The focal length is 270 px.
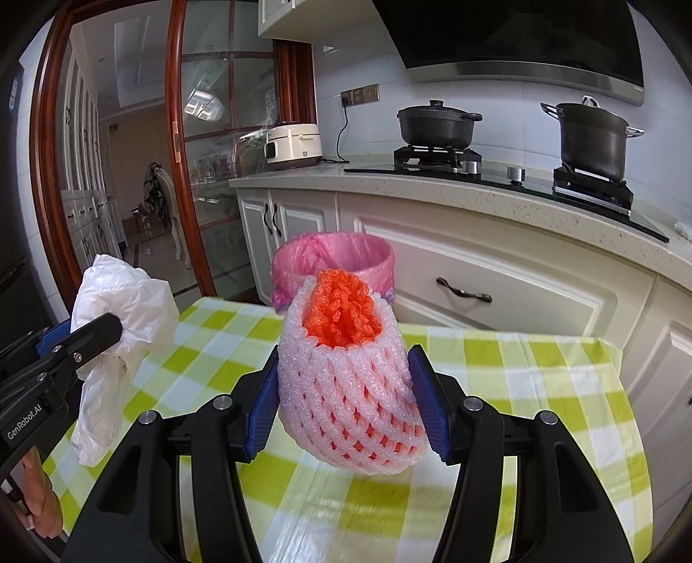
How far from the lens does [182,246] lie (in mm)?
2391

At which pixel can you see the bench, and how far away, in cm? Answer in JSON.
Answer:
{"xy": [541, 390], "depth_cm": 25.8}

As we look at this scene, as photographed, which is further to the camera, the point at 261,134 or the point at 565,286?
the point at 261,134

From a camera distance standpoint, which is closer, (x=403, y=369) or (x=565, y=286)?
(x=403, y=369)

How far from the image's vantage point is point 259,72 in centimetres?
112.8

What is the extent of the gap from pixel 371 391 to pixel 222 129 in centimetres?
153.5

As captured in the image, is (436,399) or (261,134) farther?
(261,134)

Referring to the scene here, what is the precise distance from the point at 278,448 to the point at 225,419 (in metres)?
0.218

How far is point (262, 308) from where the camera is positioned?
478 millimetres

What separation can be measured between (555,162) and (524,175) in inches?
18.43

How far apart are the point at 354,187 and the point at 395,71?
823 mm

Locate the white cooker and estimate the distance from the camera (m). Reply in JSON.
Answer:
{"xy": [294, 145], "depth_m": 1.112}

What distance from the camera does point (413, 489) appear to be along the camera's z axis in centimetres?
18.8

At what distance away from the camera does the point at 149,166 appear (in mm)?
1785

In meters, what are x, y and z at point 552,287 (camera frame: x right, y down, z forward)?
(0.352, 0.003, 0.359)

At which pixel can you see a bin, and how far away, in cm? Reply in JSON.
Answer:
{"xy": [346, 256], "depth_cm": 62.6}

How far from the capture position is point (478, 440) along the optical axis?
0.056m

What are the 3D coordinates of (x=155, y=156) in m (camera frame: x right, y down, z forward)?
(-3.573, -2.389, 3.541)

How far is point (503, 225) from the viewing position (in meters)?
0.388

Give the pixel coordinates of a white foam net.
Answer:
(346,390)

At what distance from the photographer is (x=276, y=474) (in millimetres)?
209
